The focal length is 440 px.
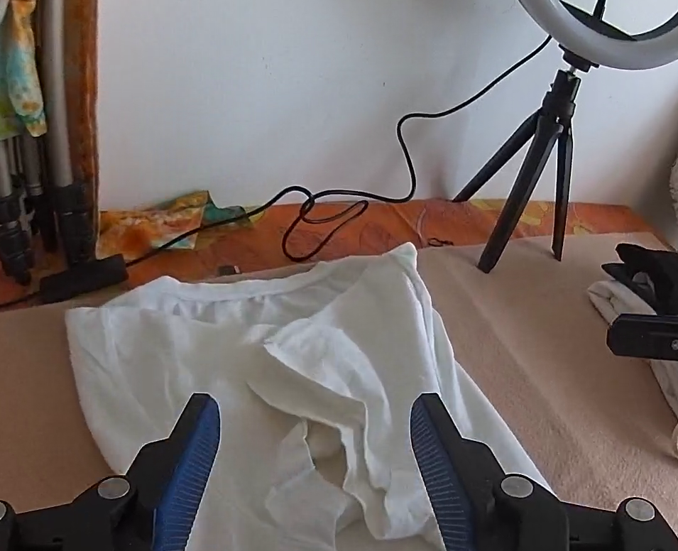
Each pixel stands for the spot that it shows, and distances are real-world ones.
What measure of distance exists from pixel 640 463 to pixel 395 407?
0.212m

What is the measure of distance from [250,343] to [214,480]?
0.093 metres

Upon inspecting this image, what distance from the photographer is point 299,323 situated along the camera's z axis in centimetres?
27.4

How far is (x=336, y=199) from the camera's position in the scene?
44.6cm

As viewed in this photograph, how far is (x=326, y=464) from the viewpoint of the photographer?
0.203 metres

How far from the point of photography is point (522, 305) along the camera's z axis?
0.372 metres

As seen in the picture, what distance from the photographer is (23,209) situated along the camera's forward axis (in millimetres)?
254

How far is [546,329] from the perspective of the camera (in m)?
0.352

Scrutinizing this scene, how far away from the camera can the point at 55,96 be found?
0.214 metres

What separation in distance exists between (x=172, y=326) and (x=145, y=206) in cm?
15.5

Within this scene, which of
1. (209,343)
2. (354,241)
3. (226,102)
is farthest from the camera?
(354,241)

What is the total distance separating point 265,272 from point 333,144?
14.7 cm

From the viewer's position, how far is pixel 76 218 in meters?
0.268

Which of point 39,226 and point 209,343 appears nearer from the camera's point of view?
point 209,343

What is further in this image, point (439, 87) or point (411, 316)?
point (439, 87)

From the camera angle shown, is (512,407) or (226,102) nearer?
(512,407)

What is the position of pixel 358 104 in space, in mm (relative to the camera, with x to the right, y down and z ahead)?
(19, -156, 380)

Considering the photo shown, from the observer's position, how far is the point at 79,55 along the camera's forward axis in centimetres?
21.6

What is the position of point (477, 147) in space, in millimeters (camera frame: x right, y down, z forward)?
(160, -148, 473)

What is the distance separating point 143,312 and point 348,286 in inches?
5.97

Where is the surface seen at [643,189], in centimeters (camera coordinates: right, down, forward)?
(60.4, -17.4, 70.1)

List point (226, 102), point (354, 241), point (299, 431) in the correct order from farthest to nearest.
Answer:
point (354, 241), point (226, 102), point (299, 431)

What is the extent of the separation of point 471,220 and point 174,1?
37.1 cm
